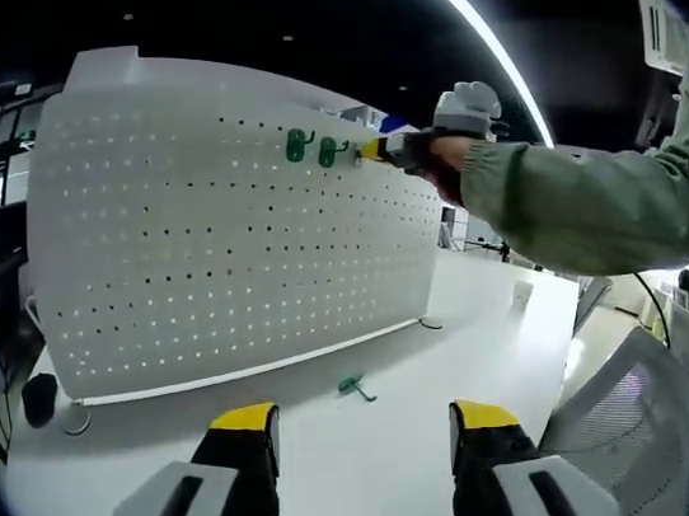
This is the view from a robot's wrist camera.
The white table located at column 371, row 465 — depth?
20.9 cm.

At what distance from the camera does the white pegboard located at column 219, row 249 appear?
29.2 cm.

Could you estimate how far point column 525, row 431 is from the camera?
23.5 cm.

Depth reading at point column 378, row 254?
46.4 cm.

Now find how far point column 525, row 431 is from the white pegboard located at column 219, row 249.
44.9 cm.

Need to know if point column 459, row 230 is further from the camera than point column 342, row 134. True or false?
True.

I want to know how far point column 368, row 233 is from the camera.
43.8 cm.

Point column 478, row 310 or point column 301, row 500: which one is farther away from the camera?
Point column 478, row 310.

